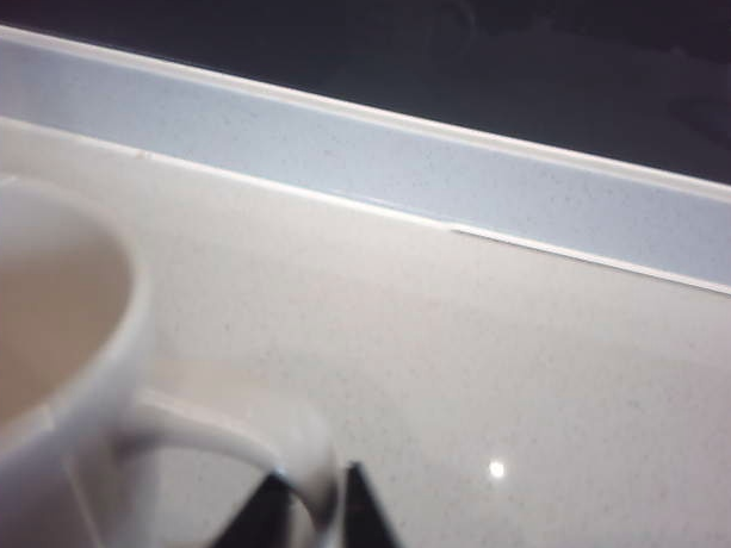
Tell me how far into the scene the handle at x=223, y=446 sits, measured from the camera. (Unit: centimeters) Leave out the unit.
17.0
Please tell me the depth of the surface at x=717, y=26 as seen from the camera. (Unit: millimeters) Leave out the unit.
252
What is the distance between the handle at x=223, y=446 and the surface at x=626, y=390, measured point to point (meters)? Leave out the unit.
0.163
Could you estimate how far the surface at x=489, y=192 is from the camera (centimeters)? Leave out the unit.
29.8
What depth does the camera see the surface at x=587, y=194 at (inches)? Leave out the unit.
11.3
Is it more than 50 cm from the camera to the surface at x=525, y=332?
nope
